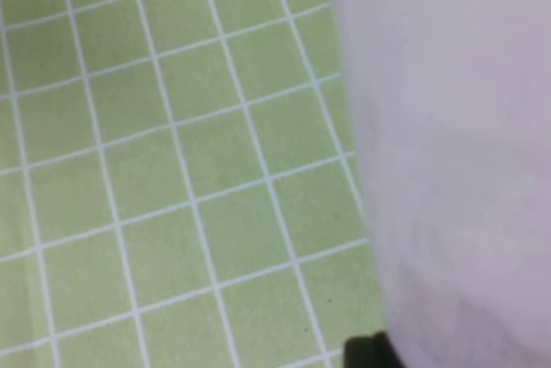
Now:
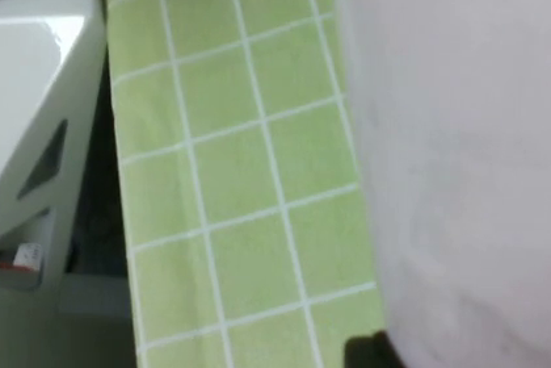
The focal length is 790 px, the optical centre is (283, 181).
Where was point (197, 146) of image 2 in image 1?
[47, 252]
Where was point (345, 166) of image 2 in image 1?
[197, 269]
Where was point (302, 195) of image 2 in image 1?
[154, 299]
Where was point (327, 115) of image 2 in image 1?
[180, 219]
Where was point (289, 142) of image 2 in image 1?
[142, 247]
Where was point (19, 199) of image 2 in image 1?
out of view
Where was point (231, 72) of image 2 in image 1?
[85, 178]
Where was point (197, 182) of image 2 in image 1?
[46, 288]
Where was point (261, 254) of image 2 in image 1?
[111, 362]
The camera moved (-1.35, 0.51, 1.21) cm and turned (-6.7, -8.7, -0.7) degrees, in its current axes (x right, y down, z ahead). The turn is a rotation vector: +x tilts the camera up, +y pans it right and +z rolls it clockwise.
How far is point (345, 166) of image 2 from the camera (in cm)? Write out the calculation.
In image 1: (197, 269)
Lens distortion: small
Corrected for the turn = (197, 269) rotated by (6.7, 8.7, 0.7) degrees = (317, 176)
Shift in x = 317 - 345 = -28 px
Pixels from centre = 317 - 283 = 34 px
Depth = (focal length * move right - pixels from centre * move ahead) / shift = (790 * (-1.35) - 34 * 1.21) / (-28) = (-1066.5 - 41.14) / (-28) = -1107.64 / (-28) = 39.6 cm
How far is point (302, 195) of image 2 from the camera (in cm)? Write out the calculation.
In image 1: (154, 299)
Lens distortion: small
Corrected for the turn = (154, 299) rotated by (6.7, 8.7, 0.7) degrees = (275, 204)
Shift in x = 275 - 302 = -27 px
Pixels from centre = 275 - 283 = -8 px
Depth = (focal length * move right - pixels from centre * move ahead) / shift = (790 * (-1.35) - (-8) * 1.21) / (-27) = (-1066.5 - (-9.68)) / (-27) = -1056.82 / (-27) = 39.1 cm
